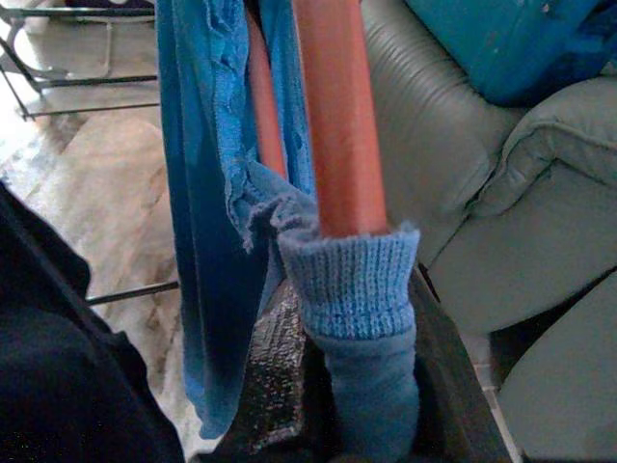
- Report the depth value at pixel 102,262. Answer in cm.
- 83.8 cm
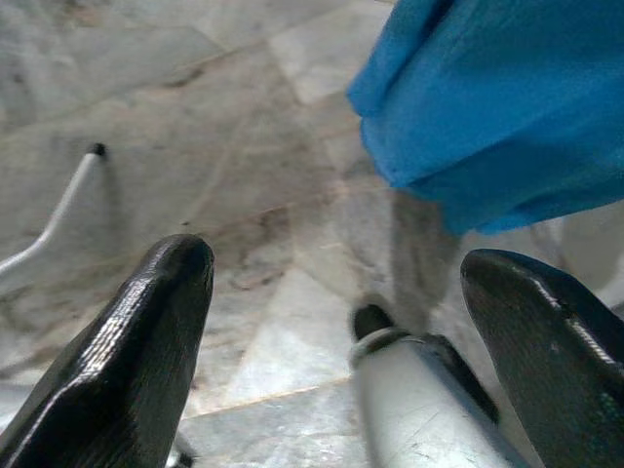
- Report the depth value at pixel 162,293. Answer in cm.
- 6.9 cm
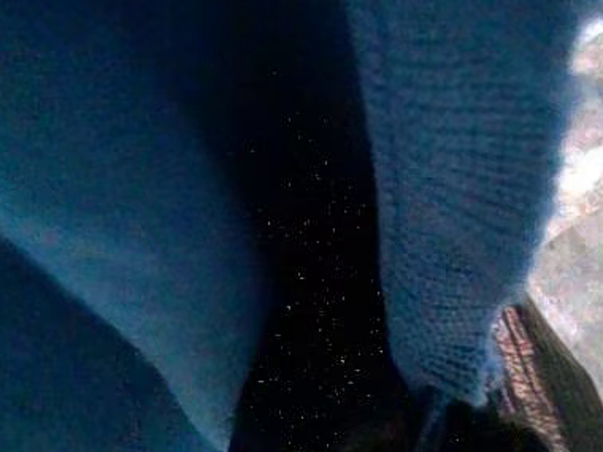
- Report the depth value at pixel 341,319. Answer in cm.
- 6.3 cm
